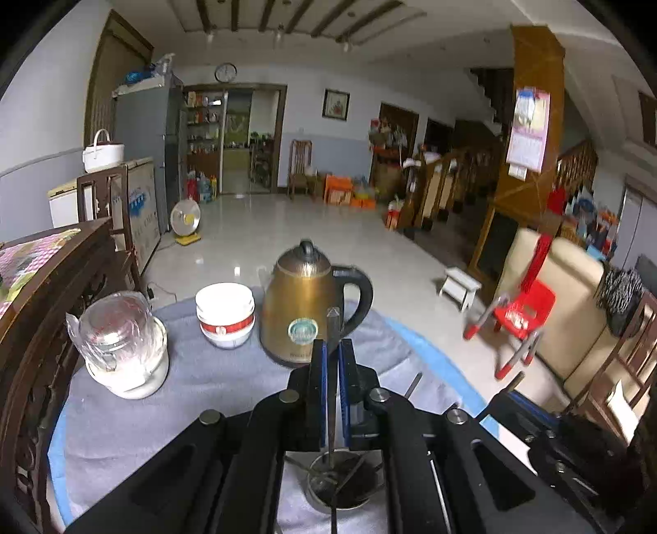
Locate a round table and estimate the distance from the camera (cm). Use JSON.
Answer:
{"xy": [135, 415], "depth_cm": 30.4}

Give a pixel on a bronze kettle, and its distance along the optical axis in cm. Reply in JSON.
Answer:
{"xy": [306, 304], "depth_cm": 41.9}

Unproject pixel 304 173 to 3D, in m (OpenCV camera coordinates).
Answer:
(-0.411, -1.920, 4.176)

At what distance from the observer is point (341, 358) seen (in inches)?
4.08

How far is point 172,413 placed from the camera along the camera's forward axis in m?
0.34

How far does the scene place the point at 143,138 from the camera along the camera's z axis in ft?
5.67

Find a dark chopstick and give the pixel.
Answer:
(332,369)

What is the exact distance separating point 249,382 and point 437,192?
10.607ft

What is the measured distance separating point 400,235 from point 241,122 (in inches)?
138.08

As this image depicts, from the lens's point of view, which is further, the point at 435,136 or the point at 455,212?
the point at 435,136

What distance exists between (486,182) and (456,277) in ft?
7.56

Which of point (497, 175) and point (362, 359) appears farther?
point (497, 175)

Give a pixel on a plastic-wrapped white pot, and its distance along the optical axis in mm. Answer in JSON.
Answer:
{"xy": [123, 345], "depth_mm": 282}

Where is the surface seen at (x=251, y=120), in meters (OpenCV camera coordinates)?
(-1.422, -2.994, 3.808)

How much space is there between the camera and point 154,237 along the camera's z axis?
1970 millimetres

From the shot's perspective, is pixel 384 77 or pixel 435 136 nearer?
pixel 384 77

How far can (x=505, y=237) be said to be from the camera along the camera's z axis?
1.82 m

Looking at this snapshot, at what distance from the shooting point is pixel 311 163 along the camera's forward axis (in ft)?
13.90

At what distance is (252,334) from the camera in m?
0.54

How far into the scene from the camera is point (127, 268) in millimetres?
1030

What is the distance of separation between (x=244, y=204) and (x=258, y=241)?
1.51 m
